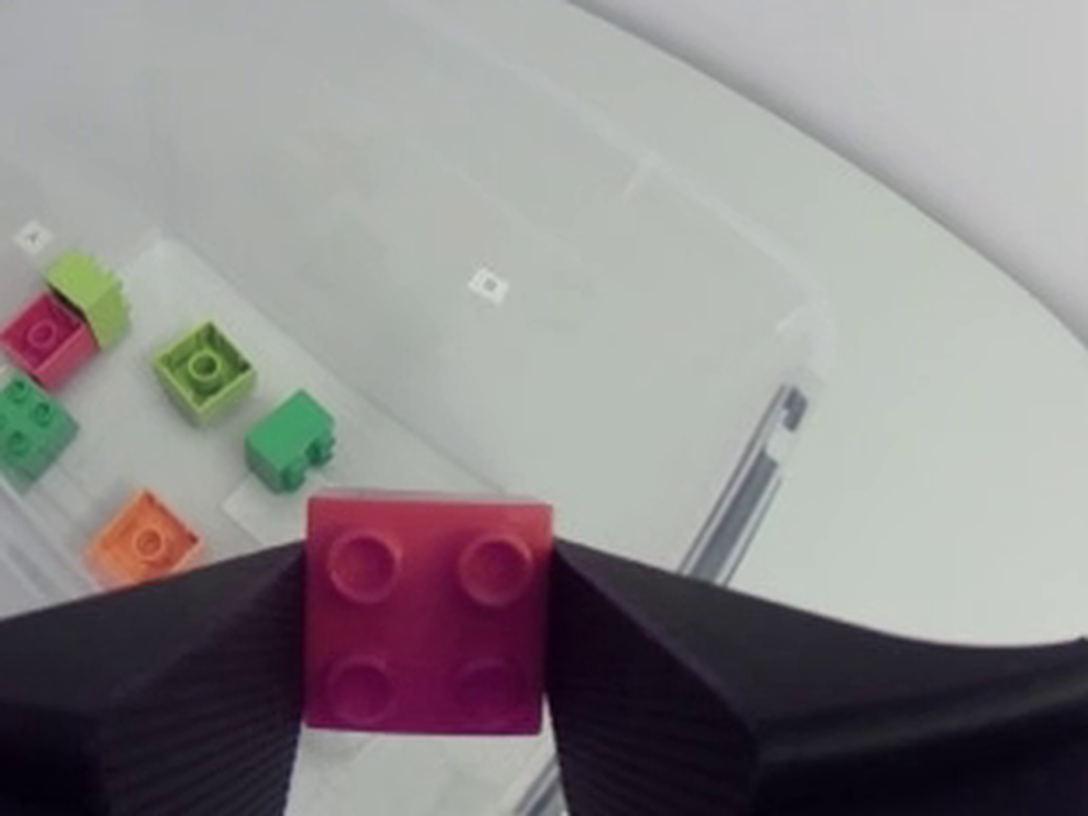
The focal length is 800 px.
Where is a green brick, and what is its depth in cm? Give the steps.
Location: (295, 439)
Opposite edges: (258, 476), (323, 411)
Apparent size = √((323 − 258)² + (476 − 411)²) = 92 px
Real size ≈ 3.5 cm
Depth = focal length × real size / apparent size = 800 × 3.5 / 92 = 30.4 cm
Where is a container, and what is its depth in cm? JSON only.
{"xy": [169, 103], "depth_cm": 30.9}
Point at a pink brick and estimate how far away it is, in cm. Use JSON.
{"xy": [425, 562], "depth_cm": 9.4}
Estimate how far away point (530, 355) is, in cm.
27.1
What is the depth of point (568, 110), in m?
0.21
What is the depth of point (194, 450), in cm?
32.5
